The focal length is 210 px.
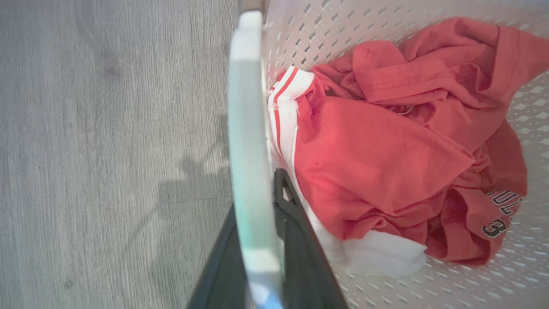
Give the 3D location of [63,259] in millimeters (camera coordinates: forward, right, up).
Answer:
(229, -243, -128)

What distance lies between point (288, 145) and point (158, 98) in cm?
19.0

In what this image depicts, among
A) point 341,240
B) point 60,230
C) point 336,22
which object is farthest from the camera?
point 60,230

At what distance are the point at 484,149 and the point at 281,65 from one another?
0.644 ft

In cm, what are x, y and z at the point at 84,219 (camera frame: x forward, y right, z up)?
(23.5, -21.8, -8.2)

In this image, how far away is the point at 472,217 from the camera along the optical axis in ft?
0.553

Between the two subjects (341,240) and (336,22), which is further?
(341,240)

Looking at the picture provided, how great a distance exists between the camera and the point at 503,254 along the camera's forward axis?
17.3 cm

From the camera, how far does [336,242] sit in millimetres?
173

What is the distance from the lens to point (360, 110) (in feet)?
0.531

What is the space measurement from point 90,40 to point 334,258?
0.369m

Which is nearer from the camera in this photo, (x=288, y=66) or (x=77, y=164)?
(x=288, y=66)

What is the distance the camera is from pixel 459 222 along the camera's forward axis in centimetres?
17.3

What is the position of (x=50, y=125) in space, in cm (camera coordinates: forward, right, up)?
(24.0, -26.7, 2.7)

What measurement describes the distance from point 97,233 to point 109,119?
134mm

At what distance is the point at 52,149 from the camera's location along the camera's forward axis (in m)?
0.237

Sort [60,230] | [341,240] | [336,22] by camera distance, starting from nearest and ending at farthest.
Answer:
[336,22], [341,240], [60,230]

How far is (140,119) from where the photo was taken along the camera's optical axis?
0.249 m

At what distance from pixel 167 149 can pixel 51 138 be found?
13.9cm

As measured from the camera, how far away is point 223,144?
0.258 meters

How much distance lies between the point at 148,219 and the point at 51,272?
0.129m

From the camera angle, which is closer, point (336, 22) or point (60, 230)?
point (336, 22)

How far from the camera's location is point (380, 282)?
0.541ft
